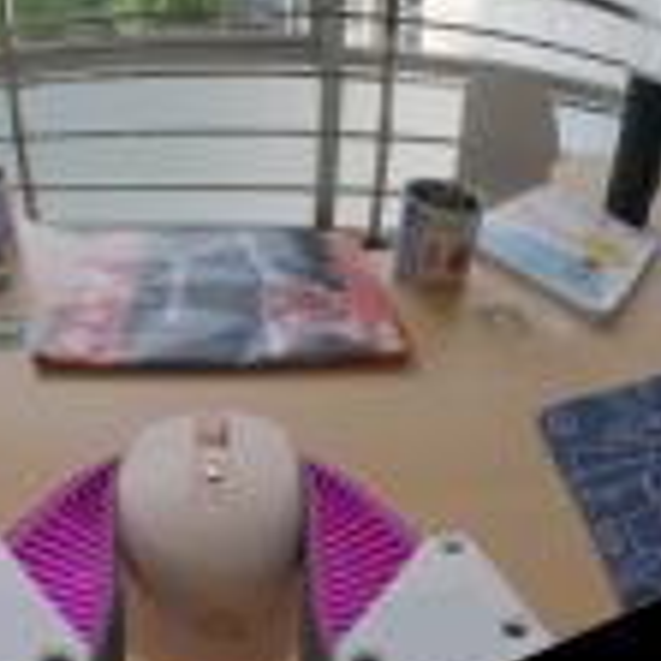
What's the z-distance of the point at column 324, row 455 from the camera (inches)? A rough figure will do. 12
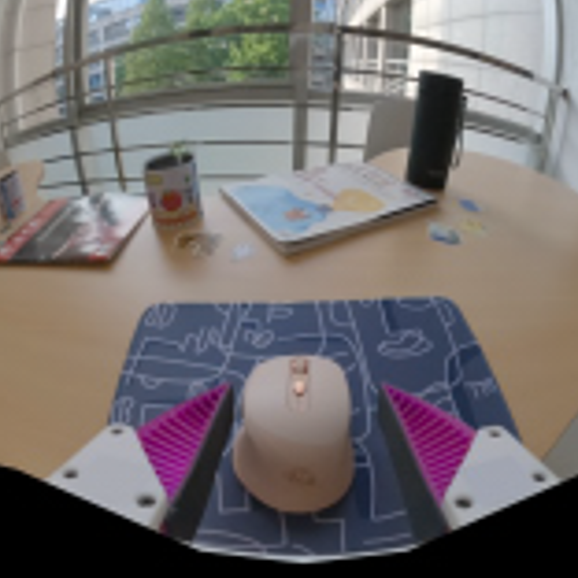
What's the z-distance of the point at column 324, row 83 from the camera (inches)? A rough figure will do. 55
